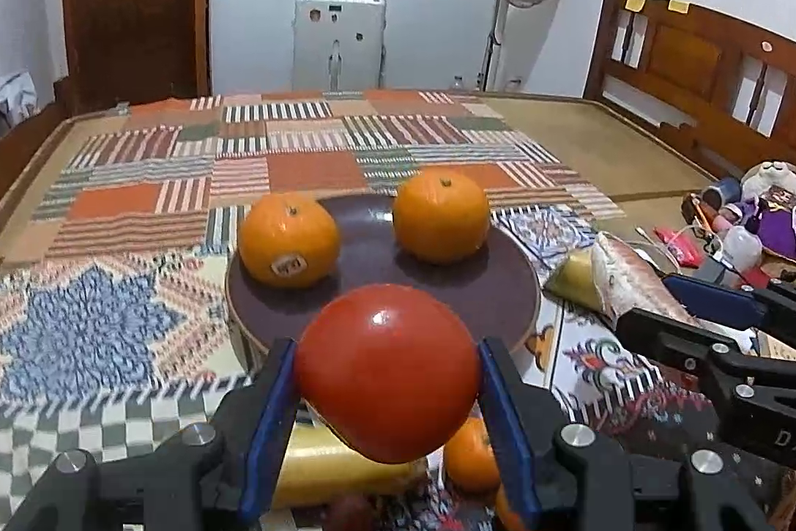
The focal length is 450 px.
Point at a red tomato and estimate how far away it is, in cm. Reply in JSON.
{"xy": [387, 365], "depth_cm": 10.0}
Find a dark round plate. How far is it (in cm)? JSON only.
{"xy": [493, 288], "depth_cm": 28.8}
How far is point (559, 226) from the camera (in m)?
0.39
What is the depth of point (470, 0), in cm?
207.1
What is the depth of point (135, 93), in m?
2.32
